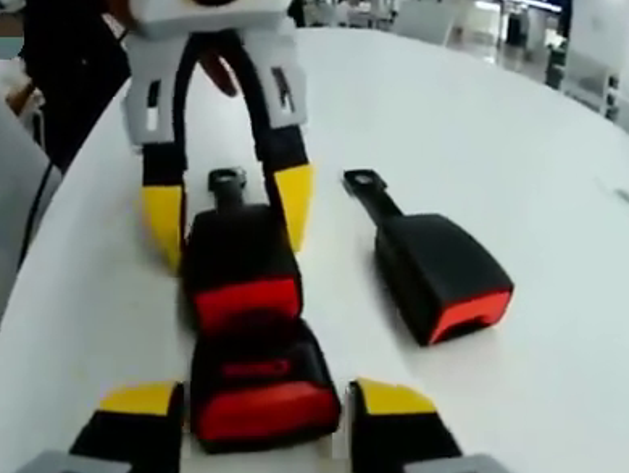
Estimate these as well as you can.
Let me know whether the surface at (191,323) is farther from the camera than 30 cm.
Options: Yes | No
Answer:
No
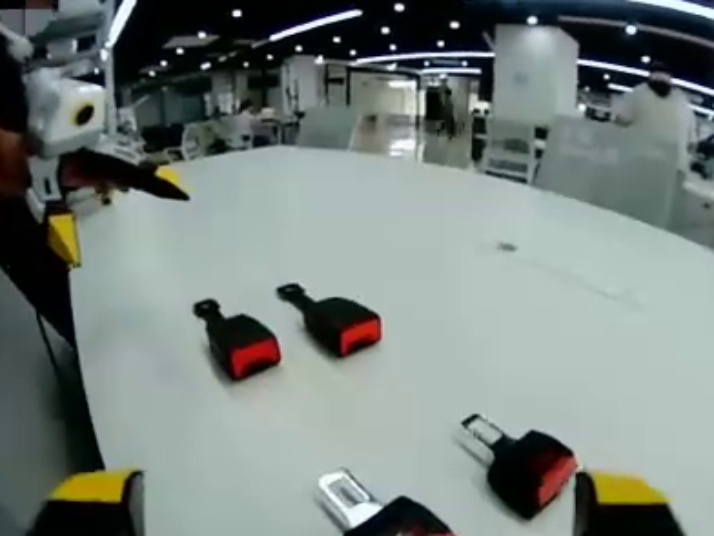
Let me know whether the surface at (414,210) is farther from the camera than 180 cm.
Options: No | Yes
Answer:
No
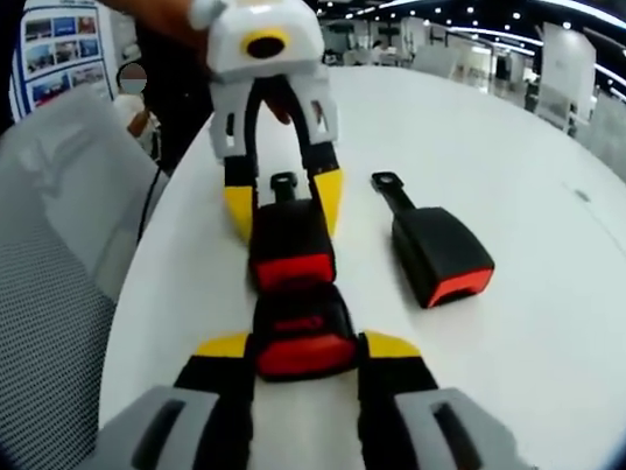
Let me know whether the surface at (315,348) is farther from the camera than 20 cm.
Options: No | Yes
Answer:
No
